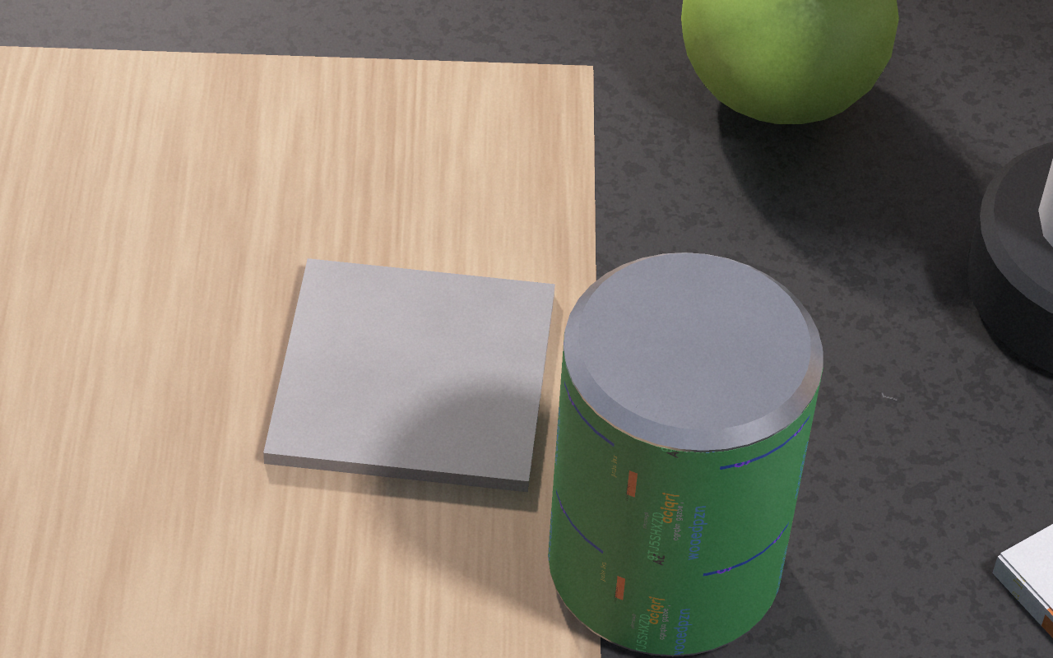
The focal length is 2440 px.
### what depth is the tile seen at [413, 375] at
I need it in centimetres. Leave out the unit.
81

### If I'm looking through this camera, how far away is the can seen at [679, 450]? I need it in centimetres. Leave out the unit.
67

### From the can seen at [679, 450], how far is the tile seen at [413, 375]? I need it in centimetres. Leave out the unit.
17

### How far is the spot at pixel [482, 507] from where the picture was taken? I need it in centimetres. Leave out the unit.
79

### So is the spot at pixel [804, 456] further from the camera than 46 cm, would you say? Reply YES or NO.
YES

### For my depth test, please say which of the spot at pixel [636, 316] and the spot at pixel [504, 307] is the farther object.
spot at pixel [504, 307]

